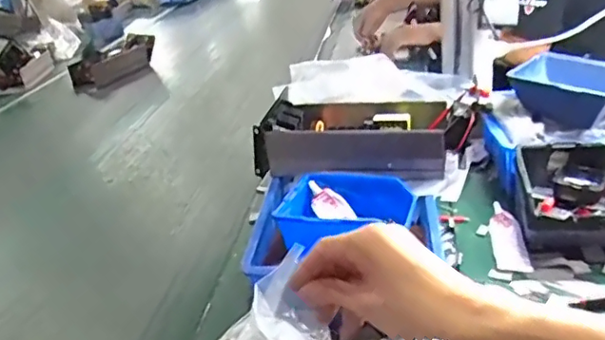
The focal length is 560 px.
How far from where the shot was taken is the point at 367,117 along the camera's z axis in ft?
2.386

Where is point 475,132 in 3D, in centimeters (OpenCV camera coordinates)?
(27.8, -6.0, 90.2)

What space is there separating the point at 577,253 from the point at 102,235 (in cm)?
97.6

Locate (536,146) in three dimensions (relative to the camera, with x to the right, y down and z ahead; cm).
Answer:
(29.2, -2.9, 70.2)

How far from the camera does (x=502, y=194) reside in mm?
790

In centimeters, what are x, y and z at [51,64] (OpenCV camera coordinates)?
(-73.7, -31.2, 164.9)

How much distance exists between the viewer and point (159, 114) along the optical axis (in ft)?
4.009

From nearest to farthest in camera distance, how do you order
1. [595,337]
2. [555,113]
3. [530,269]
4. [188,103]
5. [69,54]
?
[595,337] < [530,269] < [555,113] < [188,103] < [69,54]

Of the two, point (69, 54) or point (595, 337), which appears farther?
point (69, 54)

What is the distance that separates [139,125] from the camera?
1.193 meters

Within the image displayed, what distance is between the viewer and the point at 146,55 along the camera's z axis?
158.3 cm

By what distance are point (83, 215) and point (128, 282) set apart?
7.13 inches

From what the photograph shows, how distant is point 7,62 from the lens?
147.7 cm

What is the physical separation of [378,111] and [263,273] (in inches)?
11.33

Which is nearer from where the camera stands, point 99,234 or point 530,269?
point 530,269

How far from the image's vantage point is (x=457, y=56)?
2.710ft

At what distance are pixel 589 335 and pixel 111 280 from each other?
3.581ft

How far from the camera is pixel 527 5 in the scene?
1.086 m

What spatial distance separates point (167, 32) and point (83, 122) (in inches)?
49.17

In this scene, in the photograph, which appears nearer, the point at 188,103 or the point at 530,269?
the point at 530,269

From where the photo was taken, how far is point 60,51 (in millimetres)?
1771

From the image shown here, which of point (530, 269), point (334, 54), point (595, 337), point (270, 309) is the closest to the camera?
point (595, 337)

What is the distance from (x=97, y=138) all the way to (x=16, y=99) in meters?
0.249
